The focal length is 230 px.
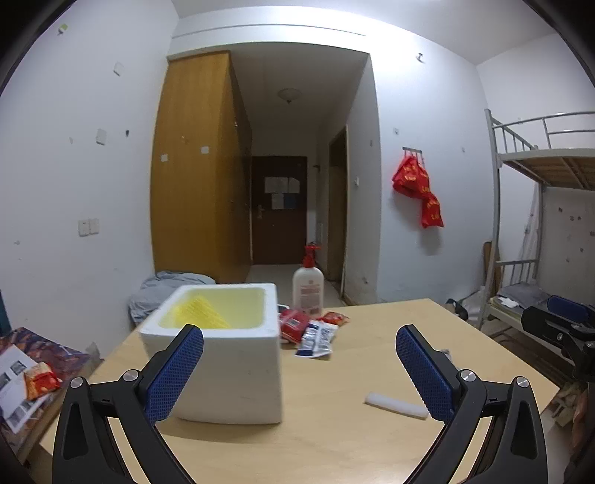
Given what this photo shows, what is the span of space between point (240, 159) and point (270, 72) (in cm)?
120.9

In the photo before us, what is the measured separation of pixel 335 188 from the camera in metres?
3.060

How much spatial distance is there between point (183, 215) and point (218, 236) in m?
0.353

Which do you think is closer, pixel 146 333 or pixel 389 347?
pixel 146 333

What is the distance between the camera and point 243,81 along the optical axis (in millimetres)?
2000

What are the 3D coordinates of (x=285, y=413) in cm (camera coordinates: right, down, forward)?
(-2.0, 23.6, 29.6)

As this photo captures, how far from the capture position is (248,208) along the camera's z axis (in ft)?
12.592

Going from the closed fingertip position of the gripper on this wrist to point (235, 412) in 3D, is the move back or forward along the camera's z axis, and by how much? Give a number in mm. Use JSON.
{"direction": "forward", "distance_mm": 126}

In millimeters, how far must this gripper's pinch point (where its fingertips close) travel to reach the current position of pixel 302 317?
427

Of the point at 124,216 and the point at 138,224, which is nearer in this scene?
the point at 124,216

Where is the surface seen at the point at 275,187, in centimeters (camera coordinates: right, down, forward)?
(-44.1, -134.1, 412.5)

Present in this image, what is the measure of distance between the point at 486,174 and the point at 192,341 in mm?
2811

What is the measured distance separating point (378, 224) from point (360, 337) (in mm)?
1417

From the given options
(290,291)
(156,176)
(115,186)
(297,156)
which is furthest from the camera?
(297,156)

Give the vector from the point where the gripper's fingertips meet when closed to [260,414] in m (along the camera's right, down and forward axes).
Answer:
(-0.052, 0.179, 0.131)

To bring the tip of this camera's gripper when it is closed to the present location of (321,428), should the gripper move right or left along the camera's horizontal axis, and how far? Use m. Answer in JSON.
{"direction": "right", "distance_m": 0.033}

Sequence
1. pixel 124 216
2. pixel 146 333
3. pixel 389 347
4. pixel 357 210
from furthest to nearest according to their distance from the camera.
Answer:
pixel 357 210, pixel 124 216, pixel 389 347, pixel 146 333

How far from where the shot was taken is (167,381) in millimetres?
68

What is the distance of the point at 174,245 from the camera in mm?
1675

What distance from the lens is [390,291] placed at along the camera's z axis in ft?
6.051

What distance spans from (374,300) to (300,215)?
2749 mm

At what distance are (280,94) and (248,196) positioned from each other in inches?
75.07

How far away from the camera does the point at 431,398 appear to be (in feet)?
0.216

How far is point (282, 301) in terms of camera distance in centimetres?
266.3

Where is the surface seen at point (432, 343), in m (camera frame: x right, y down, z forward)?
(0.322, 0.202, 0.459)

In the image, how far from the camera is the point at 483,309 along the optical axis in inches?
49.47
